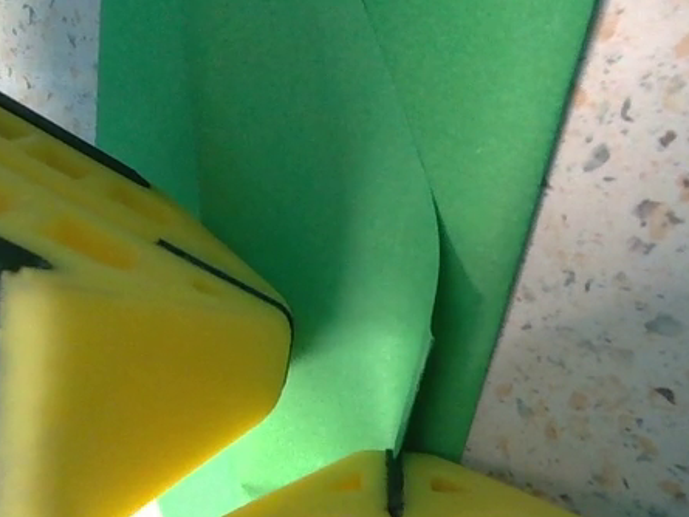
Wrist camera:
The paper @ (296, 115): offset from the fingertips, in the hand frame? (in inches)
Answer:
0.6 in to the left, 2.0 in up and 0.9 in forward, relative to the hand.
